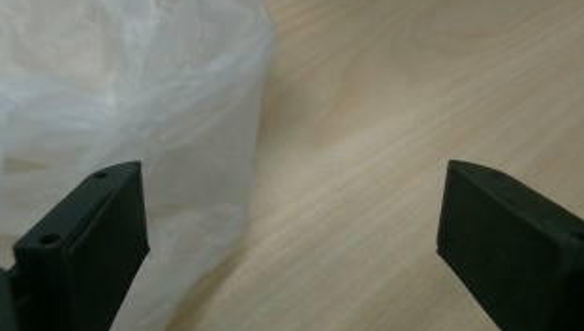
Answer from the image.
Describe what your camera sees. My two dark gripper fingers are open above a light wood-grain surface, with a translucent whitish plastic bag on the left.
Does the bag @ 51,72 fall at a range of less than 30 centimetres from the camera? yes
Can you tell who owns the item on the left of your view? No, I can't tell from the picture who owns it.
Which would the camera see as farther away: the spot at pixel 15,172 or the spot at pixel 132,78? the spot at pixel 132,78
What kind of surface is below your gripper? It is a light surface with a wood grain.
